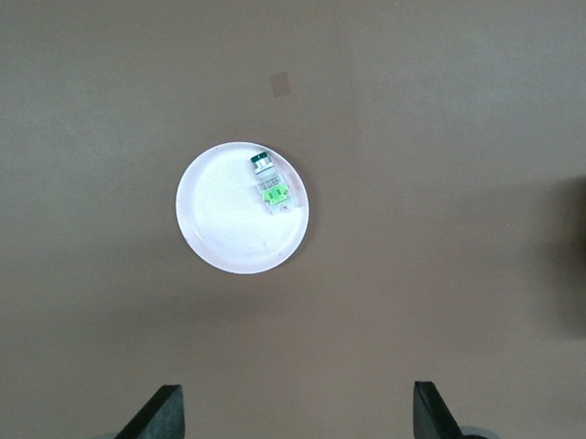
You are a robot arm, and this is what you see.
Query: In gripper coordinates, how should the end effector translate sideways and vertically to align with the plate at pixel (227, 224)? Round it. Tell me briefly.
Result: Move the gripper 13 cm left and 5 cm up.
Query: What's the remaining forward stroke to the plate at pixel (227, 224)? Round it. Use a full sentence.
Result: Depth-wise, along the approach, the plate at pixel (227, 224) lies in front of the fingers by 40 cm.
